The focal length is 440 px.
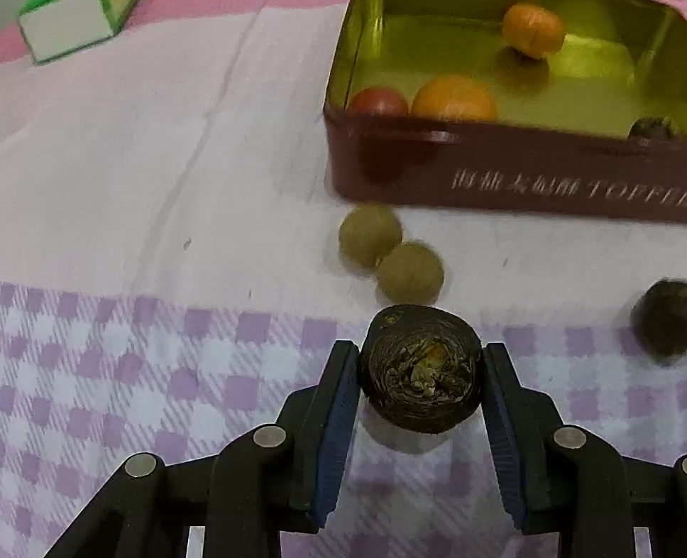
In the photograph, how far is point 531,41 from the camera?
8.76 inches

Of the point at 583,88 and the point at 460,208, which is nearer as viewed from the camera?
the point at 460,208

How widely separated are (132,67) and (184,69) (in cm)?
5.3

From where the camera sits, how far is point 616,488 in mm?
58

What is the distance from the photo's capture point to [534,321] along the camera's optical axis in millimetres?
161

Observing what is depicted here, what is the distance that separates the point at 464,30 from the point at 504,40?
30mm

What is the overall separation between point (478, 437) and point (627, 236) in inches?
4.70

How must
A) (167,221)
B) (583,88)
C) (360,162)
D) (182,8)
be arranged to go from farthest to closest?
(182,8), (583,88), (167,221), (360,162)

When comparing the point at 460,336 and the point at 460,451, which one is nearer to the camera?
the point at 460,336

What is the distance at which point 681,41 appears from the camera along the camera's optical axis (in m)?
0.207

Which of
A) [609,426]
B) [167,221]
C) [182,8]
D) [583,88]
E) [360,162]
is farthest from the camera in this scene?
[182,8]

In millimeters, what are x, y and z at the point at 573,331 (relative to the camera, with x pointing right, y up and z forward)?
(90, -23, 156)

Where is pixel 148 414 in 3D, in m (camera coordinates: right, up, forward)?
(-0.078, -0.053, 0.154)

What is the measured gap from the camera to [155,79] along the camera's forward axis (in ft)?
0.852

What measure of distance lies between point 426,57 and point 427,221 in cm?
13.0

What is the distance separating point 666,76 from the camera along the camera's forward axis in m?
0.234

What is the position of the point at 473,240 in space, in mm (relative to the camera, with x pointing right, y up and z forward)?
(55, 16, 181)

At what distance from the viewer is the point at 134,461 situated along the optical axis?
77 millimetres

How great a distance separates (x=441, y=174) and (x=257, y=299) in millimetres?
90

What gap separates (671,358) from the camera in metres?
0.144

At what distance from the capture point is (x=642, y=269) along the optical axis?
0.543 ft

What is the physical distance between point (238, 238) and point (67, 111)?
197mm

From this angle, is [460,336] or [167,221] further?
[167,221]
